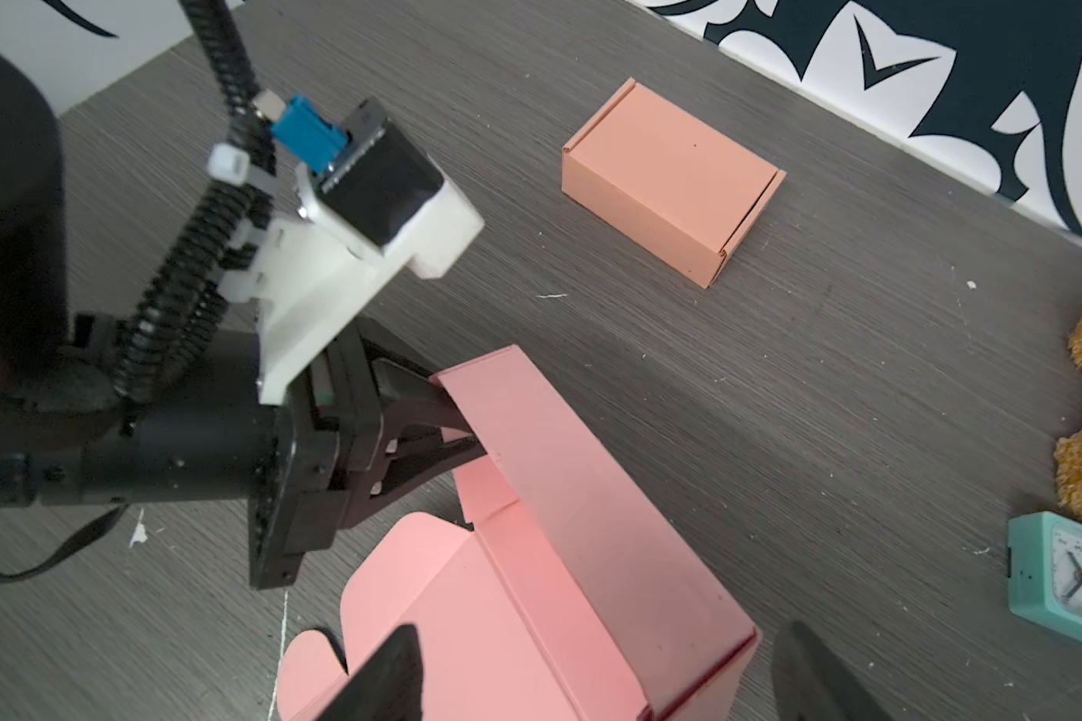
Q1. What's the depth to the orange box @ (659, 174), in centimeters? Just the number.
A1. 40.8

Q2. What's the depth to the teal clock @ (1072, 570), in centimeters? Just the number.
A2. 32.1

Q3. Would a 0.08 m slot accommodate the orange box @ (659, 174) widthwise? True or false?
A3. false

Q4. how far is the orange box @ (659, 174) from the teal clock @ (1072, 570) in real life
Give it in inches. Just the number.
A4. 14.4

